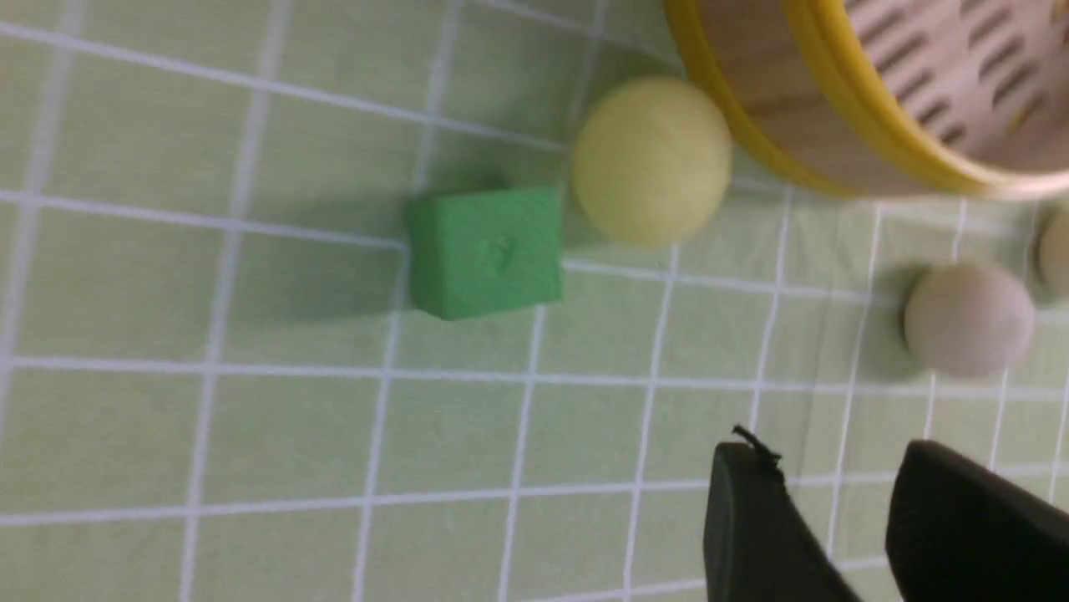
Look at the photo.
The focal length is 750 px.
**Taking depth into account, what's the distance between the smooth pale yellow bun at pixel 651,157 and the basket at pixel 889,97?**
about 69 mm

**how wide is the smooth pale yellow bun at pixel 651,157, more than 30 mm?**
yes

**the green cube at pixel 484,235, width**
about 43 mm

